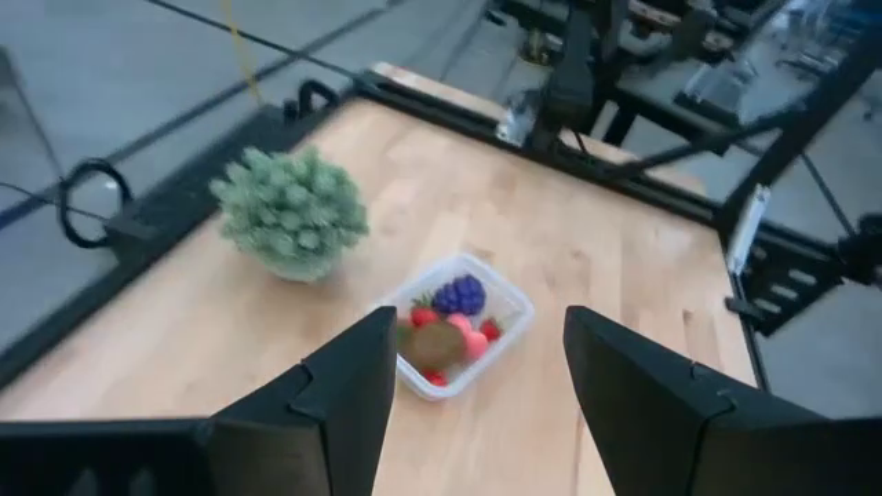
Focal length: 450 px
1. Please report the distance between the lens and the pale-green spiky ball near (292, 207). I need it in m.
0.435 m.
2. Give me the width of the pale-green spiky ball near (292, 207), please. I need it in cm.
14.0 cm.
